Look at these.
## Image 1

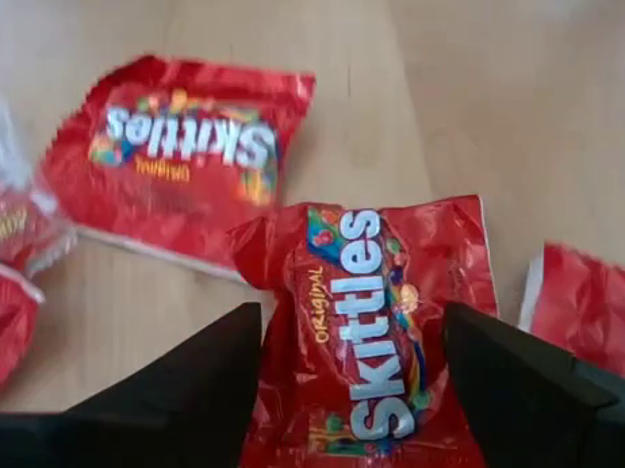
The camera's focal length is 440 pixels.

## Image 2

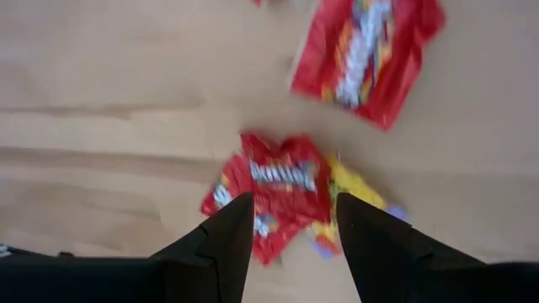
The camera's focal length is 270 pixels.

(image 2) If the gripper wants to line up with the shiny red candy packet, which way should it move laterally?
right
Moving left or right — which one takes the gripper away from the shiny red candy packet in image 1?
right
